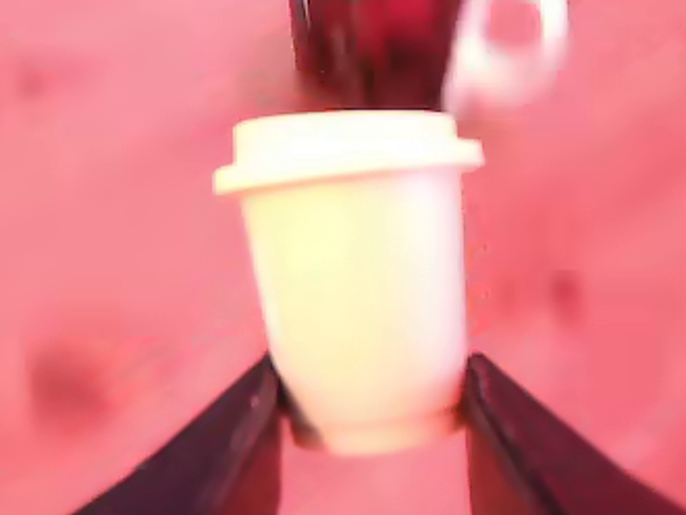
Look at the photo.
**Question:** From the camera, how far is the coffee capsule at (356, 275) in cm? Format: JSON
**Answer:** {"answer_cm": 11.0}

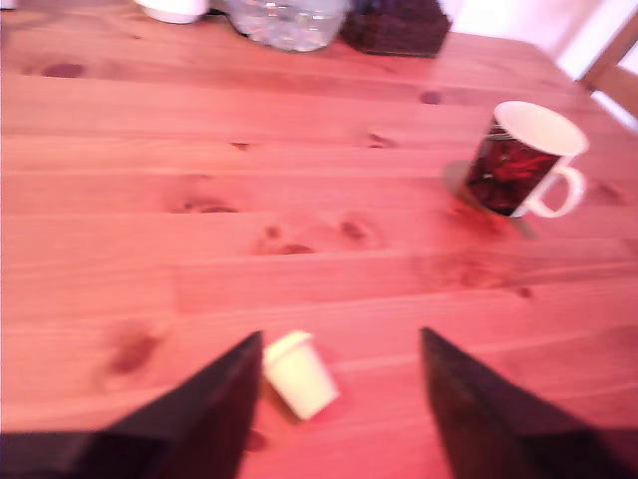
**Question:** From the camera, how far is the red-brown wood table at (300, 149) in cm? Format: JSON
**Answer:** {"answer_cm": 42.0}

